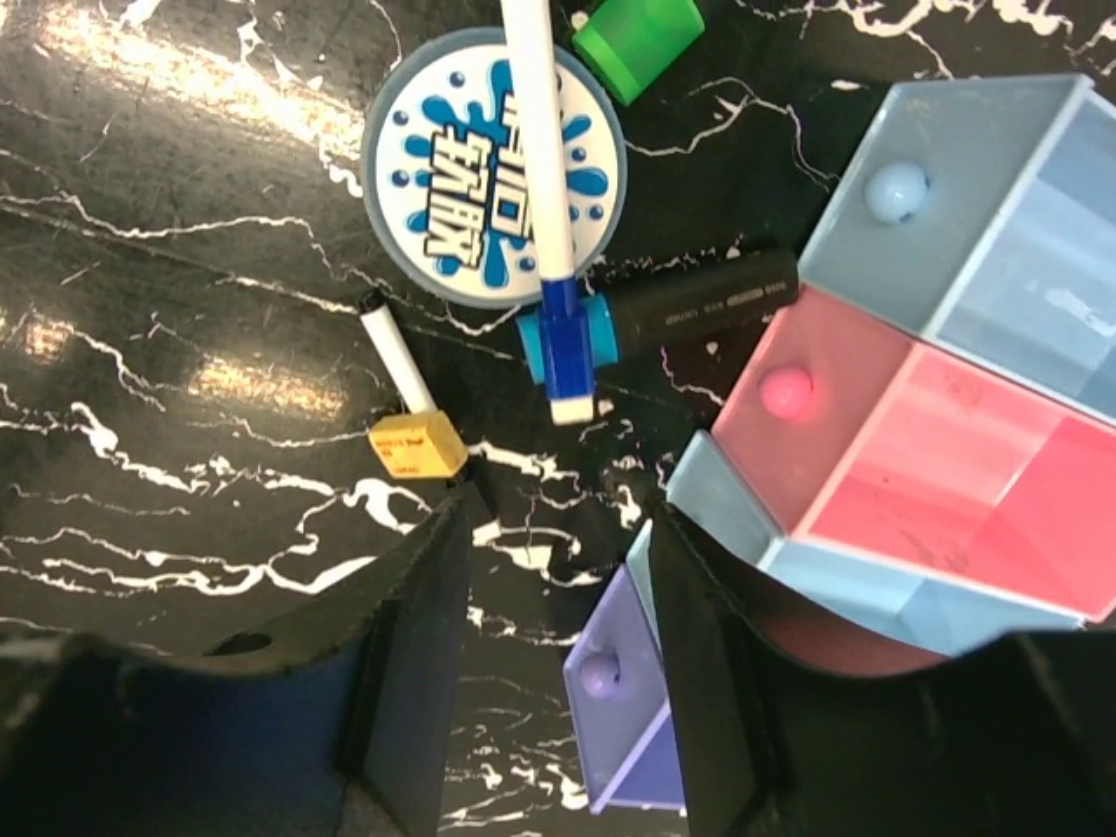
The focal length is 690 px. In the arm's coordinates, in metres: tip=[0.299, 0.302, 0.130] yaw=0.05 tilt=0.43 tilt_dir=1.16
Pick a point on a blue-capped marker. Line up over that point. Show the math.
Blue-capped marker: pixel (564, 323)
Going straight down, the gripper lands at: (495, 327)
Offset right in the image ≈ 0.010 m
Offset up in the image ≈ 0.029 m
Image right, in the arm's axes = (cos(yaw), sin(yaw)) = (cos(0.05), sin(0.05)) = (0.999, 0.050)
Image up, in the arm's axes = (-sin(yaw), cos(yaw)) = (-0.050, 0.999)
Move = offset right × image right + offset up × image up = 0.010 × (0.999, 0.050) + 0.029 × (-0.050, 0.999) = (0.009, 0.029) m
Goal = tip + move = (0.299, 0.302) + (0.009, 0.029) = (0.308, 0.331) m
Distance to move = √(0.009² + 0.029²) = 0.030 m
Lined up already (within 0.02 m)? 0.030 ≥ 0.02, so no
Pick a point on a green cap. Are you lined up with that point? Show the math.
Green cap: pixel (630, 42)
Going straight down, the gripper lands at: (495, 327)
Offset right in the image ≈ 0.044 m
Offset up in the image ≈ 0.093 m
Image right, in the arm's axes = (cos(yaw), sin(yaw)) = (cos(0.05), sin(0.05)) = (0.999, 0.050)
Image up, in the arm's axes = (-sin(yaw), cos(yaw)) = (-0.050, 0.999)
Move = offset right × image right + offset up × image up = 0.044 × (0.999, 0.050) + 0.093 × (-0.050, 0.999) = (0.039, 0.095) m
Goal = tip + move = (0.299, 0.302) + (0.039, 0.095) = (0.338, 0.397) m
Distance to move = √(0.039² + 0.095²) = 0.103 m
Lined up (within 0.02 m)? 0.103 ≥ 0.02, so no
